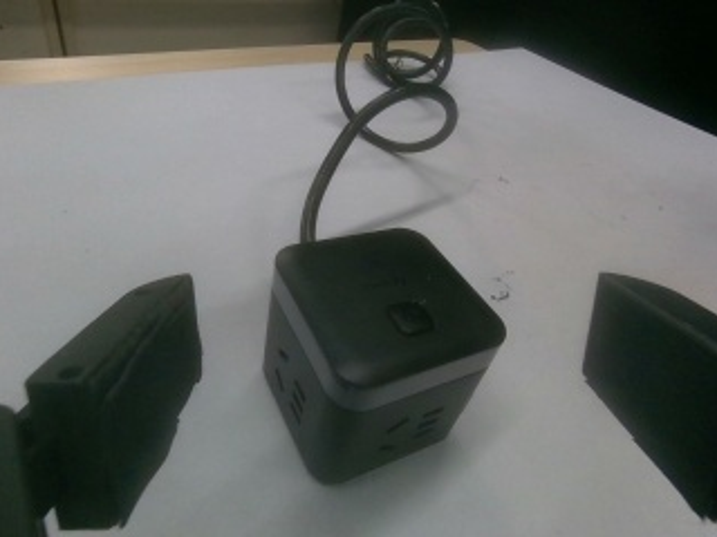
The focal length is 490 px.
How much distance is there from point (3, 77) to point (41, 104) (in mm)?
97

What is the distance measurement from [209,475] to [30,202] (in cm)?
17.3

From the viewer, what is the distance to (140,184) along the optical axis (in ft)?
0.871

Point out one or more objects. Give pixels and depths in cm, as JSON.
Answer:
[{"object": "cube", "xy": [379, 345], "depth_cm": 13.5}]

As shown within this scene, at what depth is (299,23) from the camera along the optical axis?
5.219 ft

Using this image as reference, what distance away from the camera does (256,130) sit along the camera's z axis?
336 millimetres

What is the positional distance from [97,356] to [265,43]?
5.613 ft

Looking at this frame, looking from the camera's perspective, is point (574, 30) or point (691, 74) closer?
point (691, 74)

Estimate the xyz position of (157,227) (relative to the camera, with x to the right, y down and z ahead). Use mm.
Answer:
(-101, -21, 243)

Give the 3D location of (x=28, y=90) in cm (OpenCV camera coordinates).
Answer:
(-22.0, -11.8, 31.5)

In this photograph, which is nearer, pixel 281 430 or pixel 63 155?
pixel 281 430

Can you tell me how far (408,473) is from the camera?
6.80 inches

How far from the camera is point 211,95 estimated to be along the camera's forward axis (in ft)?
1.186

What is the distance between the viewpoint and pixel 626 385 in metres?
0.087

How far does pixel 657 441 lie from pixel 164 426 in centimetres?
8.0

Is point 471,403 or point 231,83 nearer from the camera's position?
point 471,403

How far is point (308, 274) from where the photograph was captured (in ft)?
0.494

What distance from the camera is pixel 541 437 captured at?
0.641ft
